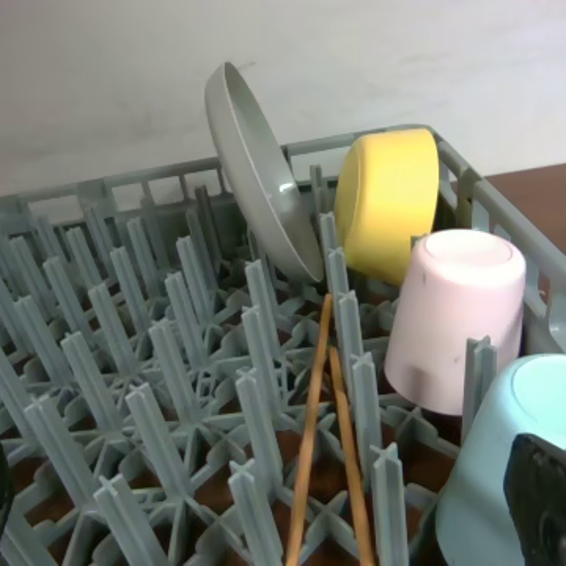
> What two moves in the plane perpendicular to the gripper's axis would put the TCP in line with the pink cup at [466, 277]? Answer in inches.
4.0 inches right, 1.4 inches down
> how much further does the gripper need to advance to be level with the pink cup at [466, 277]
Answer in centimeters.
15.6 centimeters
